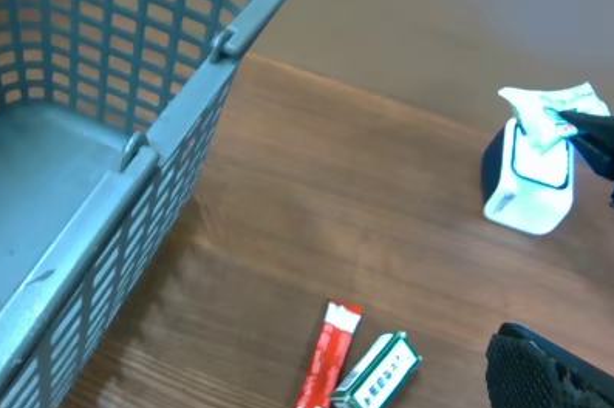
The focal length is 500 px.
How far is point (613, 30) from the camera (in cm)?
61.2
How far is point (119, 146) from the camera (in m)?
0.566
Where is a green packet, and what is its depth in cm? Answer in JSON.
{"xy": [364, 394], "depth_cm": 41.9}
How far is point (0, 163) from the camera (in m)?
0.514
